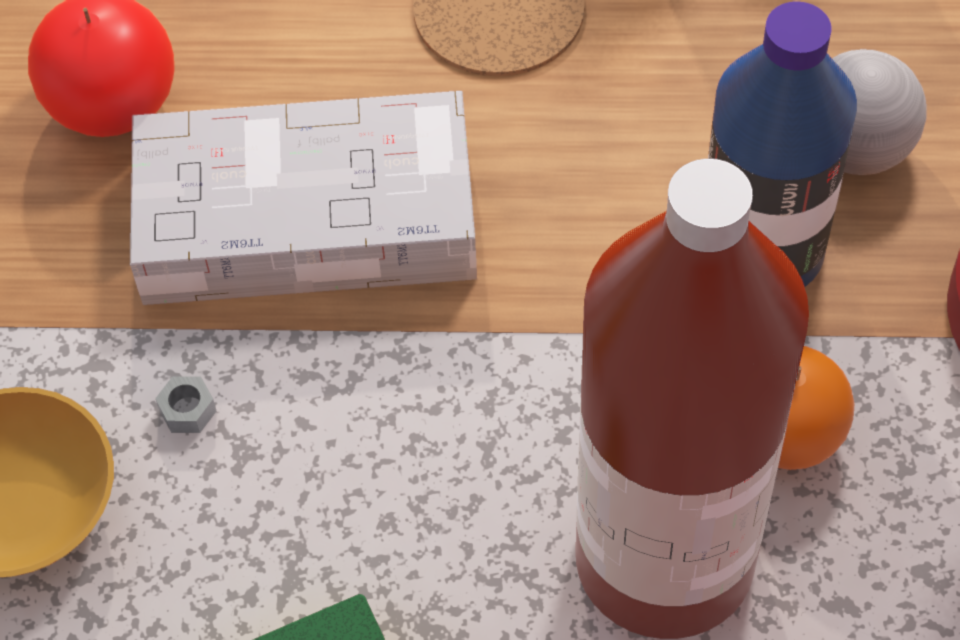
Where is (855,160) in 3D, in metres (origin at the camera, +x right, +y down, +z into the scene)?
(0.198, -0.084, 1.074)

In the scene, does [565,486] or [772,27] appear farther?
[565,486]

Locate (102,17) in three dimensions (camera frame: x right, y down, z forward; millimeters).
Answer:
(-201, -161, 1089)

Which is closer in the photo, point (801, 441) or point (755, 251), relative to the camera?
point (755, 251)

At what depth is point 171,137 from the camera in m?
1.09

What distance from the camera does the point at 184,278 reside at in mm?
1061

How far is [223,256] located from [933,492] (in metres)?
0.38

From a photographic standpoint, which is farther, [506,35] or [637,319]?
[506,35]

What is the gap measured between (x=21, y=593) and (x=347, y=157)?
0.917 feet

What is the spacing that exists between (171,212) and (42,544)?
0.18m

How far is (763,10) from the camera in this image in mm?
1173

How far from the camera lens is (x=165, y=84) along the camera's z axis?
1.11 metres

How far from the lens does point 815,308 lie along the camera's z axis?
3.507 ft

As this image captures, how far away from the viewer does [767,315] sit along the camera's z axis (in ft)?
2.52

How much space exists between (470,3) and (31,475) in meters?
0.37

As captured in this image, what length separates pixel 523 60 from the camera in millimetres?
1154

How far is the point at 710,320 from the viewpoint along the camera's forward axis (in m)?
0.76
